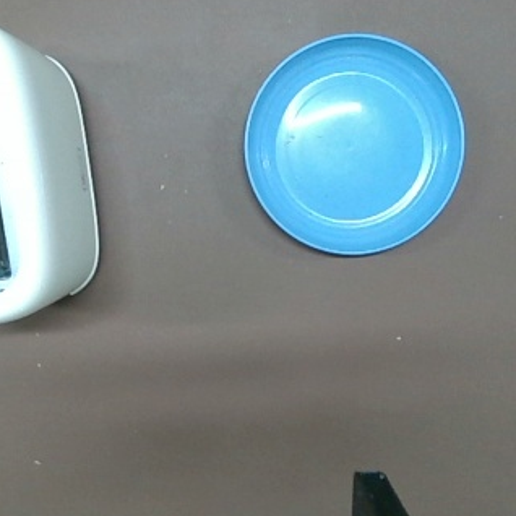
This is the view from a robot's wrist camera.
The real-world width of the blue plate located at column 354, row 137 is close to 196 mm.
